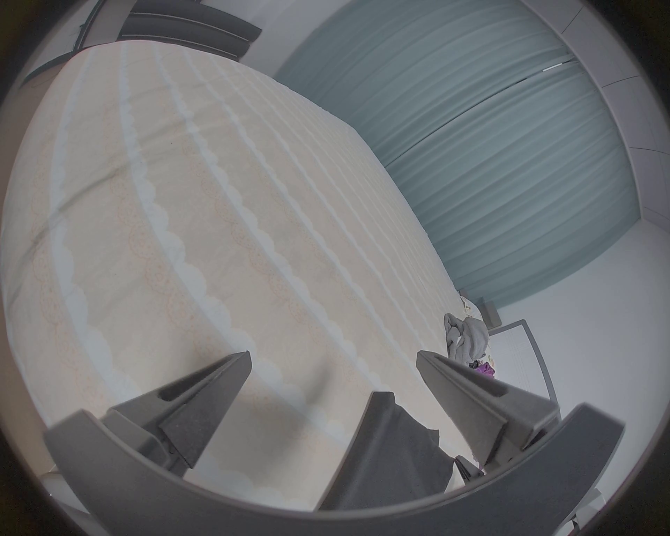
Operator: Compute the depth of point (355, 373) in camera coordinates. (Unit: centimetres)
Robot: 17.7cm.
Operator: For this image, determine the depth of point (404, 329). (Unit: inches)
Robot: 11.9in.
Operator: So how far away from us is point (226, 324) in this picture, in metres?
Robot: 0.112m.
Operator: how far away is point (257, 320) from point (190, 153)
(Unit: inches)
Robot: 7.1in.
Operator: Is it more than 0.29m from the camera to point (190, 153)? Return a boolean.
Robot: False
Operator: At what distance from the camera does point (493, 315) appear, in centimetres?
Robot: 129.3cm.
